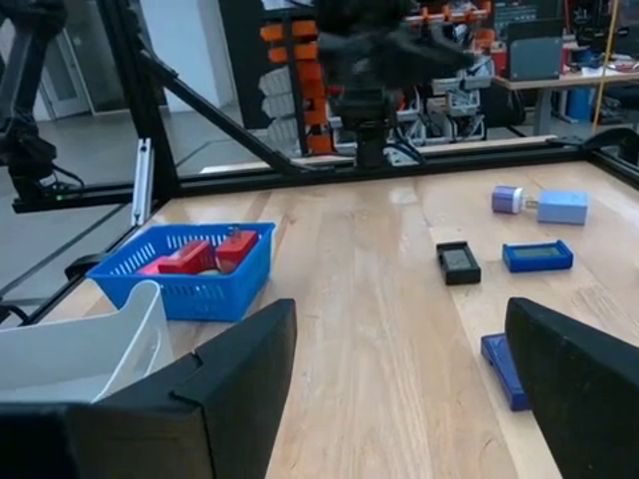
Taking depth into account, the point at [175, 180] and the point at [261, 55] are 326 centimeters apart.
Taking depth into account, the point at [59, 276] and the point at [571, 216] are 268 centimeters apart.
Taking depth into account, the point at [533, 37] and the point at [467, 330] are 211 centimeters apart.
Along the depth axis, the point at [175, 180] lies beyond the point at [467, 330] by 42 centimeters.
